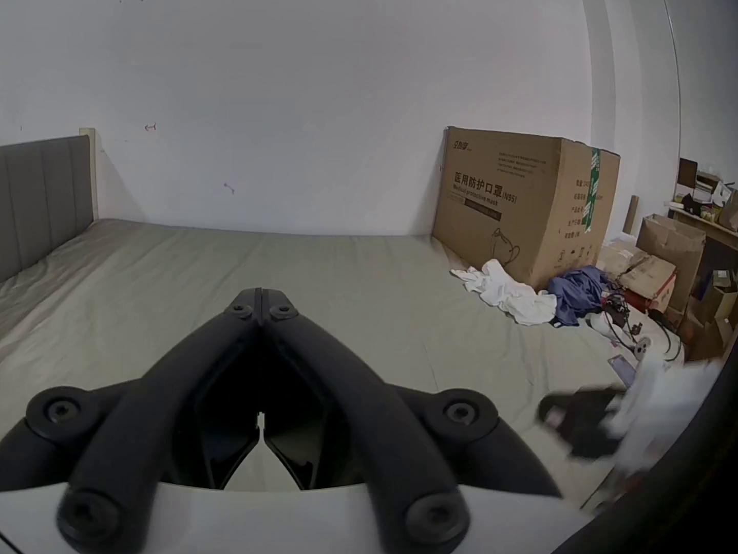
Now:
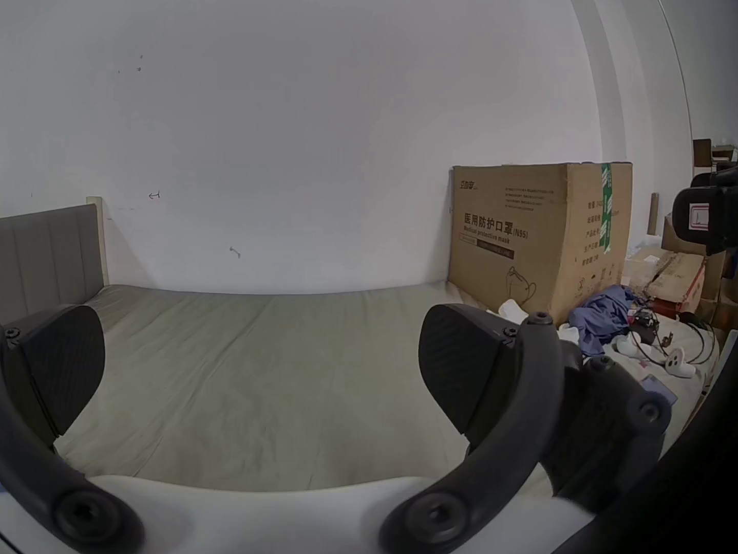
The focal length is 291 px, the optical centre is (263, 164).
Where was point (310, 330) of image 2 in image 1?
[303, 268]
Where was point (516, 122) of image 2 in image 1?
[513, 94]
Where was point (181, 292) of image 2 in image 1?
[172, 226]
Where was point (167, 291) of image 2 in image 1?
[158, 226]
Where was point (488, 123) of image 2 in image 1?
[486, 90]
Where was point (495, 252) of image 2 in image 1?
[483, 213]
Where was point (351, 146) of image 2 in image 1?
[352, 92]
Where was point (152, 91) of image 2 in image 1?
[155, 21]
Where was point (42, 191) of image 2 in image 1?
[33, 123]
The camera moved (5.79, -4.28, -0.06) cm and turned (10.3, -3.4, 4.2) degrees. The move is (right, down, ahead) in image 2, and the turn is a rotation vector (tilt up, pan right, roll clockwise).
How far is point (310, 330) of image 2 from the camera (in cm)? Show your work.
Same point in image 1: (303, 268)
Lens distortion: too large to triangulate
Depth by eye ≈ 78.5 cm
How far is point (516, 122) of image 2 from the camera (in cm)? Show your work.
Same point in image 1: (513, 94)
Lens distortion: too large to triangulate
Depth by eye ≈ 105.6 cm
